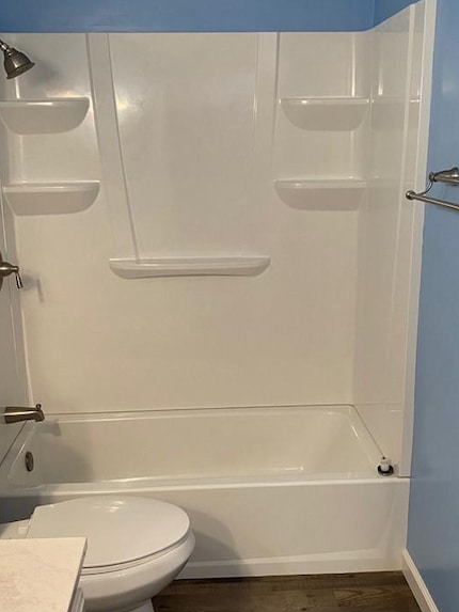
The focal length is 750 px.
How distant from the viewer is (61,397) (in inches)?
117

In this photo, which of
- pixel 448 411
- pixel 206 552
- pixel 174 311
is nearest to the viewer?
pixel 448 411

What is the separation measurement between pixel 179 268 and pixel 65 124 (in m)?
0.67

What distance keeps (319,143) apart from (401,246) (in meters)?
0.67

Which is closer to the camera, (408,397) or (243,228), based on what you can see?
(408,397)

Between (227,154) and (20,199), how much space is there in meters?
0.78

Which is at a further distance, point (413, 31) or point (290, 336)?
point (290, 336)

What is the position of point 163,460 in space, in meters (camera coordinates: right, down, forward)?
(-0.26, 0.61, 2.94)

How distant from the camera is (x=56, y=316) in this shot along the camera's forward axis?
289 cm

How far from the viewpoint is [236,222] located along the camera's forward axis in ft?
9.41

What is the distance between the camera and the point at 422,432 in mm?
2286

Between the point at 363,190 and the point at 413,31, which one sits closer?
the point at 413,31

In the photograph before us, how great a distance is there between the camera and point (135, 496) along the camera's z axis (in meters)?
2.30

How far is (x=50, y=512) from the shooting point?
209 centimetres

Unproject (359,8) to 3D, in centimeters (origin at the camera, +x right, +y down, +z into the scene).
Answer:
(47, -109, 276)

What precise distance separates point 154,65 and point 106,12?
248 mm

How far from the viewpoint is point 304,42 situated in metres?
2.72

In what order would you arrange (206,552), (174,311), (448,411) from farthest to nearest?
(174,311), (206,552), (448,411)

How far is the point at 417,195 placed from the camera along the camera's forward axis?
2064 mm

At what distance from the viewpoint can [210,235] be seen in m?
2.87

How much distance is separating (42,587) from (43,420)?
1.67 meters

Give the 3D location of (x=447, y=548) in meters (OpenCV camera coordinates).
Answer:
(0.61, 0.68, 2.07)

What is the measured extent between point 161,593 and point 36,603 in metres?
1.44
